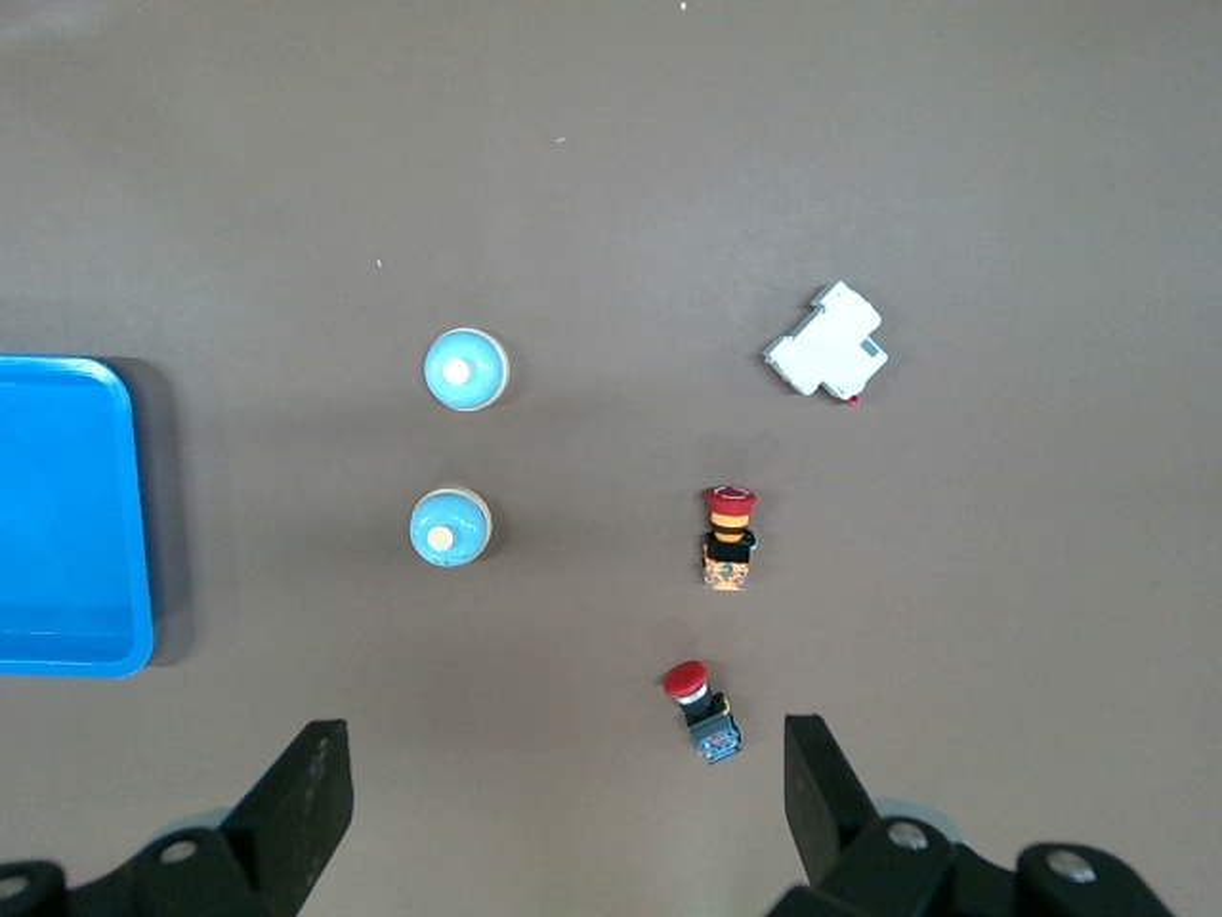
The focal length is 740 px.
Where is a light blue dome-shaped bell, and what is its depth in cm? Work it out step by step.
Position in the image: (468, 362)
Endpoints: (424, 369), (508, 369)
Apparent size = 508 - 424 = 84 px
Physical size ≈ 6.1 cm
Distance = focal length · physical size / apparent size = 740 · 6.1 / 84 = 53.7 cm
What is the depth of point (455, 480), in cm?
59.9
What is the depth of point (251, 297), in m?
0.577
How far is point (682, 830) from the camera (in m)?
0.647
